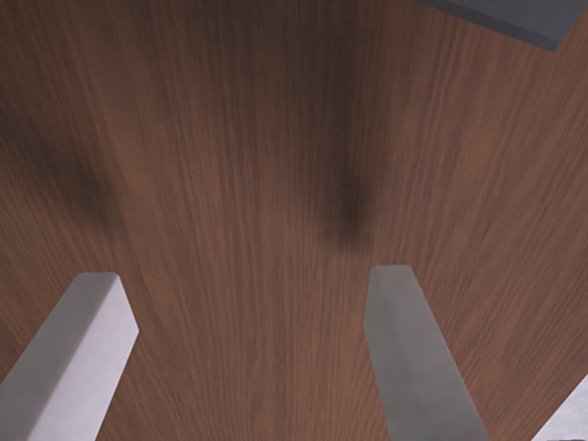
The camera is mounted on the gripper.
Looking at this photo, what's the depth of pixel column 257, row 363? 156 millimeters.
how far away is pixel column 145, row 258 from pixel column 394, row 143 90 millimeters.
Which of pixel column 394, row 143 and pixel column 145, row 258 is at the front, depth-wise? Pixel column 394, row 143.
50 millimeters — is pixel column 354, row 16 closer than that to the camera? No.
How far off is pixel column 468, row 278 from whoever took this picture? 121 millimeters.
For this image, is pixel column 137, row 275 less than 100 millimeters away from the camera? No.
